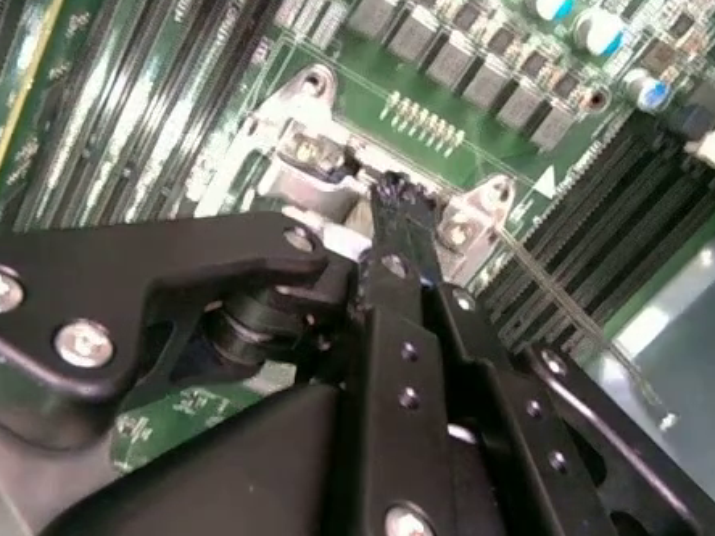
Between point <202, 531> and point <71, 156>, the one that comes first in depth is point <202, 531>.
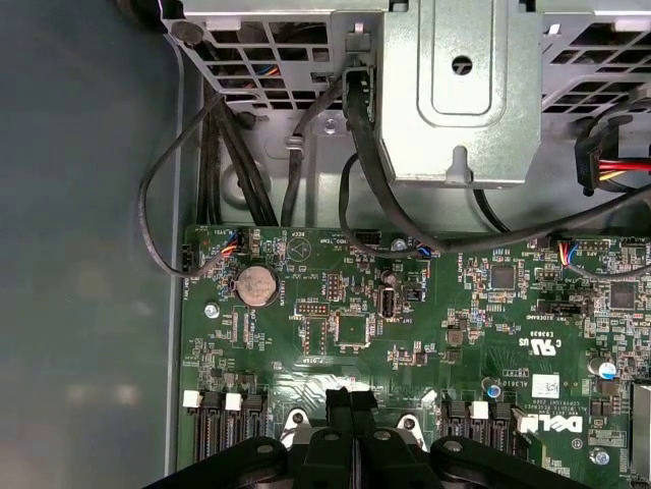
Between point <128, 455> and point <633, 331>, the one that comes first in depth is point <128, 455>.
